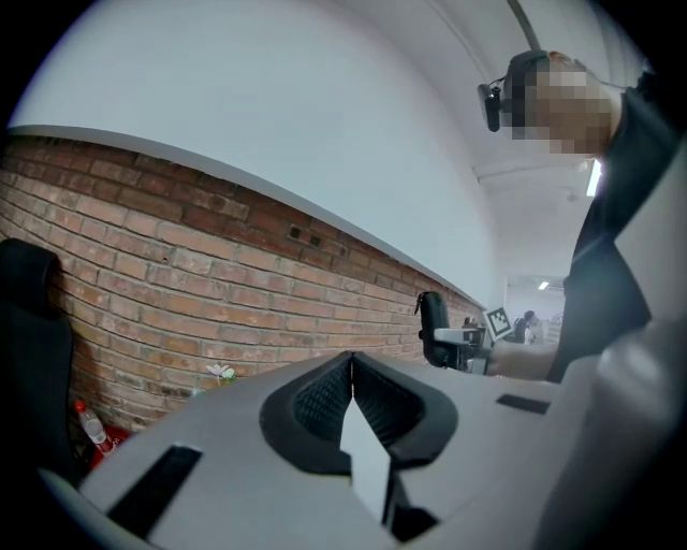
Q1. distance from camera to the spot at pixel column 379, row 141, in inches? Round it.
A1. 20in.

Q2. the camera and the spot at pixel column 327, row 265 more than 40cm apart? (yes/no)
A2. Yes.

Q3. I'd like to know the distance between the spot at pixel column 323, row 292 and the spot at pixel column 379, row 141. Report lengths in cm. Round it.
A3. 61cm.

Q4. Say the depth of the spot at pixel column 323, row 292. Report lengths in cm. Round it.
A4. 58cm.

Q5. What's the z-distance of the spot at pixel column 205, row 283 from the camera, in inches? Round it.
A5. 15in.

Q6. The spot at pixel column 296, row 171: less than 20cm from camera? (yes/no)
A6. No.

